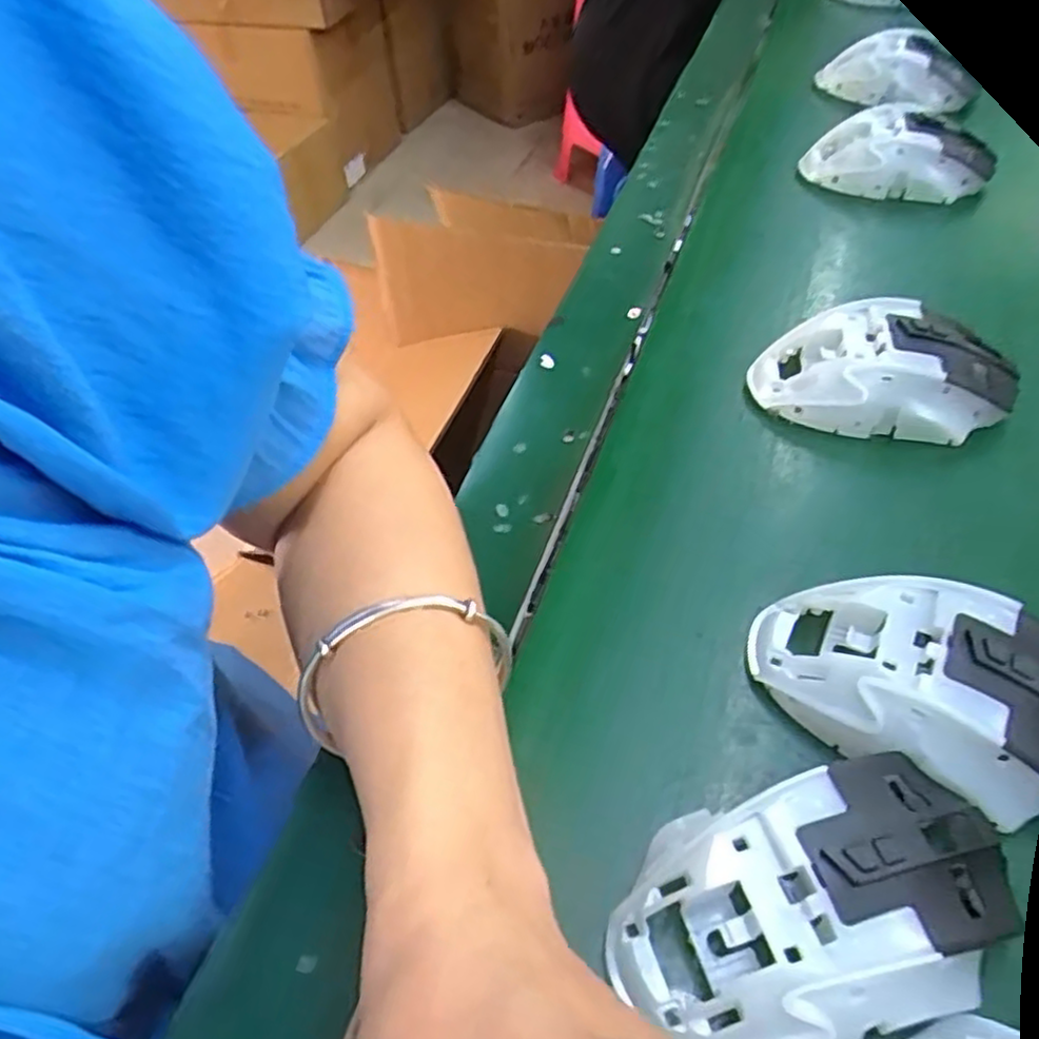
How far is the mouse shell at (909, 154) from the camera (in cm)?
49.9
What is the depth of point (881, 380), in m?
0.331
